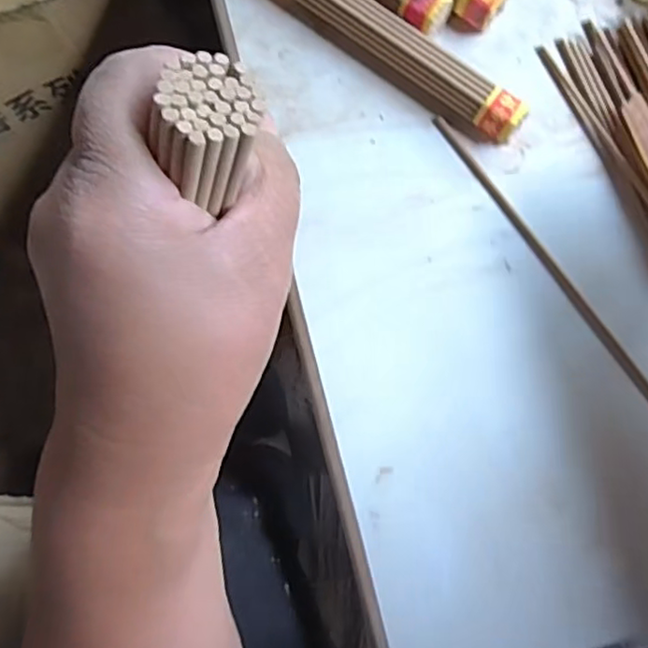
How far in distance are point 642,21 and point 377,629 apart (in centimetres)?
36.9

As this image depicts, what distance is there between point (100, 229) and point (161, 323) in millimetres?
26

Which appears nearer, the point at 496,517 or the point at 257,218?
the point at 257,218

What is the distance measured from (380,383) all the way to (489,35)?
219 mm

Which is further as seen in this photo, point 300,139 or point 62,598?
point 300,139

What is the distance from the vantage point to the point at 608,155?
0.353 m

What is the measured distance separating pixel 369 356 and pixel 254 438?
0.394m

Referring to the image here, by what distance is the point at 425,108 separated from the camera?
1.178 ft

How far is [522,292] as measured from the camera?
0.345 metres

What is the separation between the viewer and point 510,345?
0.342 metres

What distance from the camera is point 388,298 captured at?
0.346m

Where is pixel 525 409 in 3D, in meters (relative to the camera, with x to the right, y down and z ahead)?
(0.110, 0.045, 0.339)

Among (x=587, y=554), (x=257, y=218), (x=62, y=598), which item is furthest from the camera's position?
(x=587, y=554)

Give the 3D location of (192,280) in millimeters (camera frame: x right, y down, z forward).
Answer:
(-31, -11, 155)

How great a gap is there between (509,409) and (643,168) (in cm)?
15.7

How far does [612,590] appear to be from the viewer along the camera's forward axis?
0.323 m

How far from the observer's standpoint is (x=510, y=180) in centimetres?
35.3

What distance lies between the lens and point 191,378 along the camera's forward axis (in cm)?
16.4

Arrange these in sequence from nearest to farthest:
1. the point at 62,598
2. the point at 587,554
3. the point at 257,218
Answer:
the point at 257,218, the point at 62,598, the point at 587,554

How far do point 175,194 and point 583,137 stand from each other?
28.7 cm

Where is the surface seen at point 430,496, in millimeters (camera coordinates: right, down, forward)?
(57, 90, 336)

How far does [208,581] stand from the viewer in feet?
0.737

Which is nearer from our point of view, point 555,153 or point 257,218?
point 257,218
